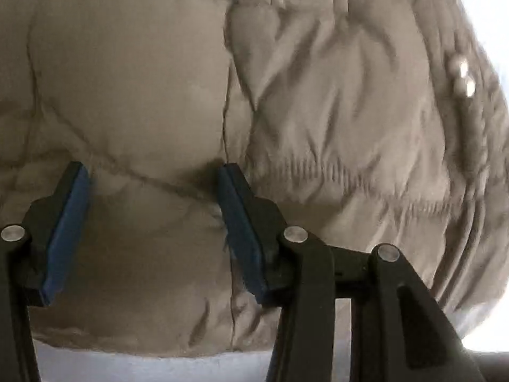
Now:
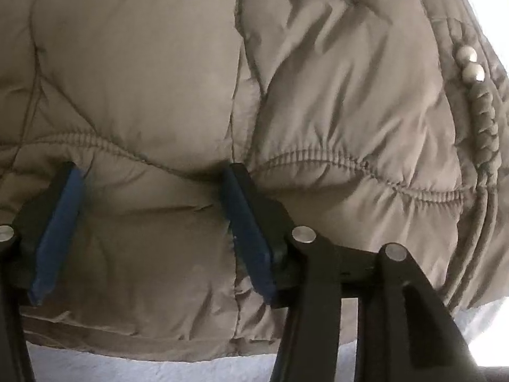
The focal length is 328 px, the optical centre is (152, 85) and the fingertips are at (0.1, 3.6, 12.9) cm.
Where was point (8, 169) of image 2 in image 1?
[11, 189]
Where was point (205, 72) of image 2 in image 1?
[197, 89]
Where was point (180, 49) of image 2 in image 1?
[172, 70]
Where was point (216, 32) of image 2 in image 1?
[207, 50]
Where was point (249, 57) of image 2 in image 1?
[239, 73]
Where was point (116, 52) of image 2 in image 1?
[111, 76]
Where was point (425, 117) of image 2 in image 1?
[417, 131]
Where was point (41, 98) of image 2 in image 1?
[41, 121]
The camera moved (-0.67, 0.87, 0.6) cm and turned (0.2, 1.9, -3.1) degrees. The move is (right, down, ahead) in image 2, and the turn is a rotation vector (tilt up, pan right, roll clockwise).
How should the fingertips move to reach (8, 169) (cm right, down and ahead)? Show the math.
Same point in image 1: (11, 189)
Lens distortion: too large to triangulate
Estimated depth ≈ 11.7 cm
Right of the camera ≈ -5.7 cm
Down from the camera ≈ 3.3 cm
From the fingertips = (right, down, depth) - fingertips = (-5.7, 3.3, 11.7) - (0.1, 3.6, 12.9) = (-5.8, -0.3, -1.2) cm
Would the fingertips close on that exact spot? no
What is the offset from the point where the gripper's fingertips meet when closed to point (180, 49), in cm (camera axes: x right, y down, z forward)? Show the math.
Same point in image 1: (172, 70)
Lens distortion: small
Corrected for the turn = (172, 70) rotated by (-0.2, -1.9, 3.1) degrees = (162, 72)
Parallax in y = 72 - 49 = 23 px
Pixels from centre = 72 - 85 = -13 px
Depth = (focal length · move down - pixels from centre · move ahead) / parallax = (328 · 0.87 - (-13) · 0.6) / 23 = (285.36 - (-7.8)) / 23 = 293.16 / 23 = 12.7 cm
Right of the camera = (x - centre x) · depth / focal length = (180 - 152) · 12.7 / 328 = 1.1 cm
Down from the camera = (y - centre y) · depth / focal length = (49 - 85) · 12.7 / 328 = -1.4 cm
From the fingertips = (right, down, depth) - fingertips = (1.1, -1.4, 12.7) - (0.1, 3.6, 12.9) = (1.0, -5.0, -0.2) cm
Would the fingertips close on that exact spot? no
